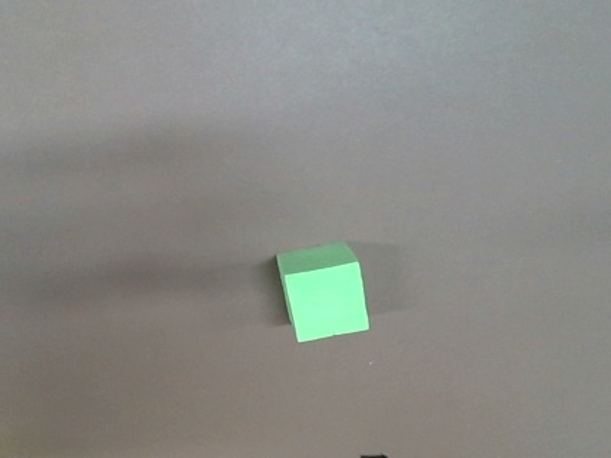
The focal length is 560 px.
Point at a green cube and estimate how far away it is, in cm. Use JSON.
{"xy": [322, 275], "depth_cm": 43.4}
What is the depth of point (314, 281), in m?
0.44
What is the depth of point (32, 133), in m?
0.45
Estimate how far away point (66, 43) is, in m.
0.43
